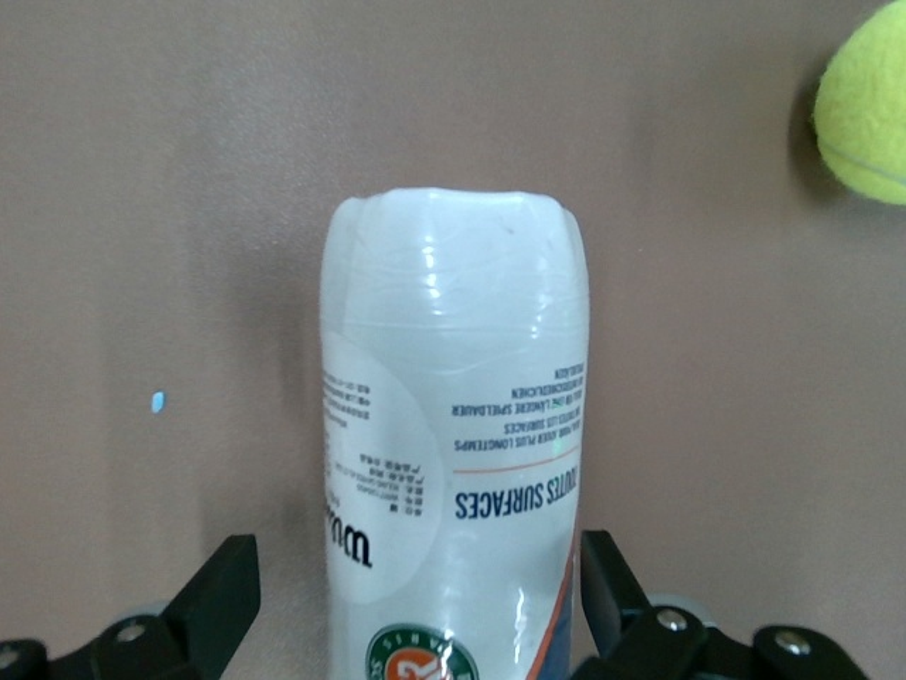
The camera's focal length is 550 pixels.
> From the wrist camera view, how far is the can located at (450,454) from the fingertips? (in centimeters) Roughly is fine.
5 centimeters
